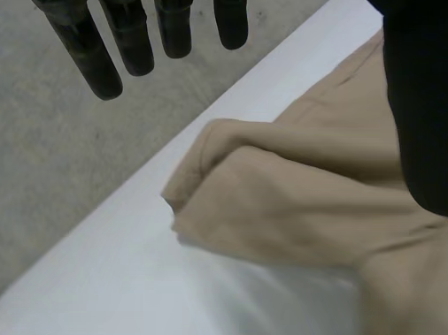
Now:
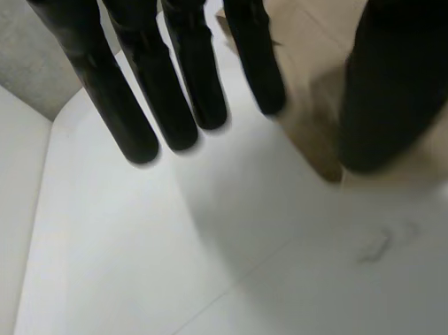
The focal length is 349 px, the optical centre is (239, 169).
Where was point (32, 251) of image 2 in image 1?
out of view
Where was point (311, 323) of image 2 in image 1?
out of view
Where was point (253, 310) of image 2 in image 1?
out of view
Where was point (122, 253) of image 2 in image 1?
out of view
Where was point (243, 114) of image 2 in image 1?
out of view
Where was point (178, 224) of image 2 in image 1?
out of view
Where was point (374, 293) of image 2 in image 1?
out of view
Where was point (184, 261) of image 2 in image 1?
out of view
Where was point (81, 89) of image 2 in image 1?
[22, 277]
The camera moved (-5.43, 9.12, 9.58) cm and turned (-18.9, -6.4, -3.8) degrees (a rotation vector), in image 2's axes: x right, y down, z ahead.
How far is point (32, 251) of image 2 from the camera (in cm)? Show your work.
Match in image 1: out of view, so can't triangulate
Depth ≈ 35.0 cm
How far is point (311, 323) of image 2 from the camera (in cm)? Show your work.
Match in image 1: out of view, so can't triangulate
Depth ≈ 13.5 cm
